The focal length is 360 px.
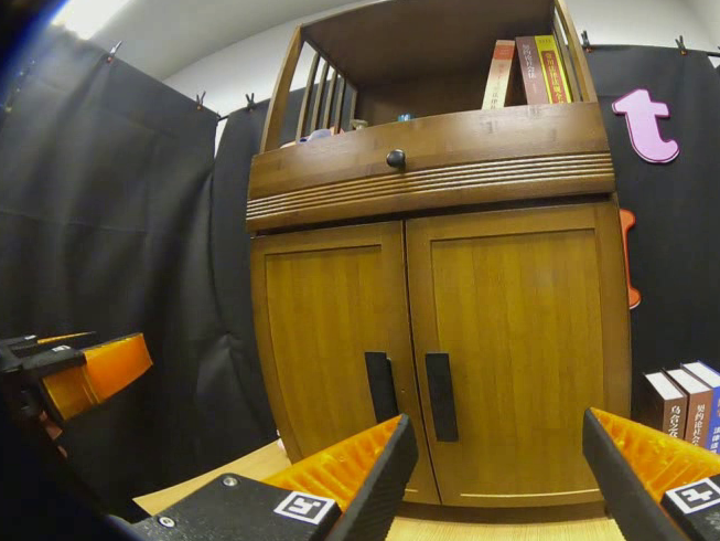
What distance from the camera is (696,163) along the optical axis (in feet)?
1.986

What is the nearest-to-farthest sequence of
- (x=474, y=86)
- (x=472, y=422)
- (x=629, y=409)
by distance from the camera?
(x=629, y=409) → (x=472, y=422) → (x=474, y=86)

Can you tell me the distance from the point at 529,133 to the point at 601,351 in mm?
347

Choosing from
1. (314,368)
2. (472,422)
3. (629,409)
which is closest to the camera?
(629,409)

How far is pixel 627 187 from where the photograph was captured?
2.382 ft

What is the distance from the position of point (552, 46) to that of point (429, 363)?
731 millimetres

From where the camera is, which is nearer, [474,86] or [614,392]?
[614,392]

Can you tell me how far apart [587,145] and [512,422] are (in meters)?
0.446

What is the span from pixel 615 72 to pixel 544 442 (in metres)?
1.191

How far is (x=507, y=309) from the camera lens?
1.356ft

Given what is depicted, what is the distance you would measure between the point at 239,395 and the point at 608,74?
5.930 ft

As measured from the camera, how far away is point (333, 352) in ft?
1.747

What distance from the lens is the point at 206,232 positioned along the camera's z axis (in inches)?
50.74

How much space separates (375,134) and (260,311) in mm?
374

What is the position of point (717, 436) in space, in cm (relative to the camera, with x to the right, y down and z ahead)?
(51.4, 33.1, 27.5)

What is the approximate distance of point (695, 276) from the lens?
619mm

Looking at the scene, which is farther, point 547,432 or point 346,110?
point 346,110

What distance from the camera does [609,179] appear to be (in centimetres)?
34.7

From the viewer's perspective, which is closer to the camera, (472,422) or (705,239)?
(472,422)

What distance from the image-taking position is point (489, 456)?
16.98 inches

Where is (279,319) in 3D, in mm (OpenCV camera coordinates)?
(-138, 91, 577)

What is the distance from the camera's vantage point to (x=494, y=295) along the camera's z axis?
1.383 feet

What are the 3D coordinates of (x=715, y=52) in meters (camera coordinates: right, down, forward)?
(1.172, -0.934, 0.519)
